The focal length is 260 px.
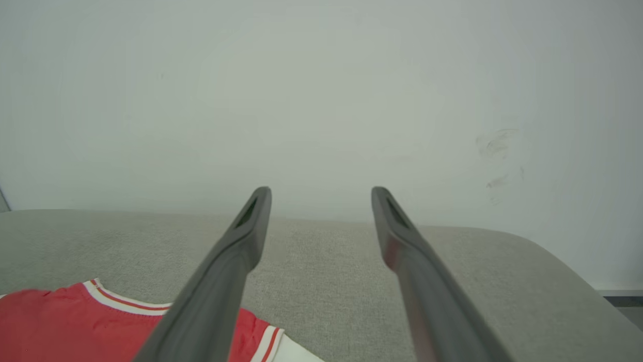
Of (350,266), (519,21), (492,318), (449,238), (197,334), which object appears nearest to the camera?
(197,334)

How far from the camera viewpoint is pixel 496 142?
53.7 cm

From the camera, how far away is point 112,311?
24.9 centimetres

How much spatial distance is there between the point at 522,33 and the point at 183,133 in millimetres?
743

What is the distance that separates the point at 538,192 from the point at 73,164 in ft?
3.869

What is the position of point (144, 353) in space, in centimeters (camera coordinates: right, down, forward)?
(-3.7, 3.6, 5.0)

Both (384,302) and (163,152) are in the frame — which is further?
(163,152)

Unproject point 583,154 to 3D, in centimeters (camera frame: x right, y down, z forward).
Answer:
(57.4, -5.7, 53.0)

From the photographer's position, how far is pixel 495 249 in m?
0.380

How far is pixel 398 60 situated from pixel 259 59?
28.4cm

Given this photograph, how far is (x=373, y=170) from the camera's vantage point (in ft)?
1.907

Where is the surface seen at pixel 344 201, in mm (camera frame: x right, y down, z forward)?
(56, 50, 614)

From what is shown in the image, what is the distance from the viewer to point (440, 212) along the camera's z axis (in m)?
0.604

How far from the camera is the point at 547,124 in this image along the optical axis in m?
0.516

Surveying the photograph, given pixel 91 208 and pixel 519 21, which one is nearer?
pixel 519 21

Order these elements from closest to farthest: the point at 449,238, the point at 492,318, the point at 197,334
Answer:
the point at 197,334 < the point at 492,318 < the point at 449,238

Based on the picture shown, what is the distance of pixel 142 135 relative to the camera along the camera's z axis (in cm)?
60.0

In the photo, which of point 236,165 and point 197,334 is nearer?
point 197,334

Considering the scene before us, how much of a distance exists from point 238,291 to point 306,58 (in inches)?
20.54

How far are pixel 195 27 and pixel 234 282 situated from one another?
23.89 inches

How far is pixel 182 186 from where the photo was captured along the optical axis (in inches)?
25.12

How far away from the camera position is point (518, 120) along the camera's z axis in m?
0.518

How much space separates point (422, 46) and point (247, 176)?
47.1cm
